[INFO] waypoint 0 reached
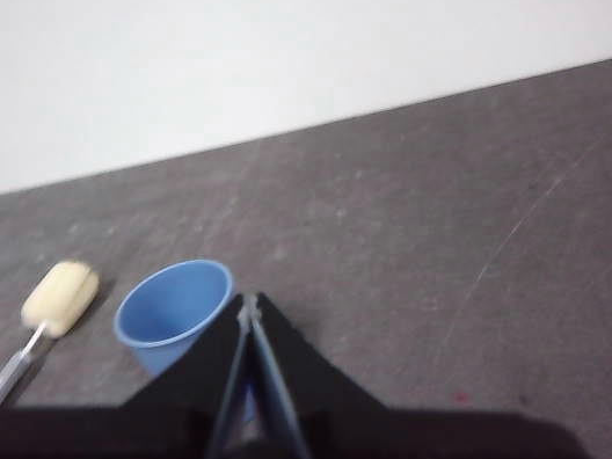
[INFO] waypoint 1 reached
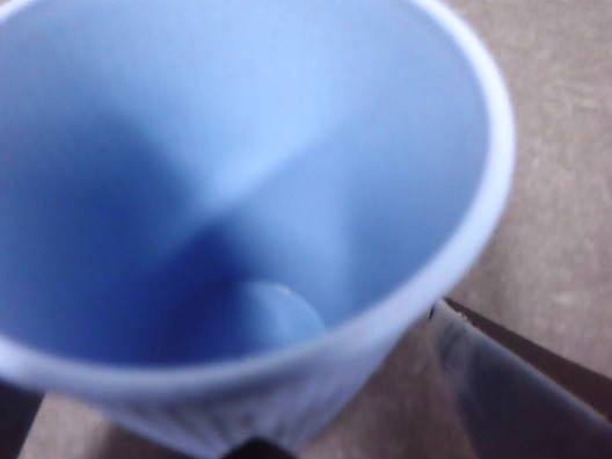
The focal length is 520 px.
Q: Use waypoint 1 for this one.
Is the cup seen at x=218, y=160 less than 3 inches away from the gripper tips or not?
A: yes
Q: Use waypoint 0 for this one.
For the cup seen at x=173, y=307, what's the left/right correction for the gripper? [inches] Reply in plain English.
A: In the left-right direction, the cup seen at x=173, y=307 is displaced from the claw by 2.2 inches left.
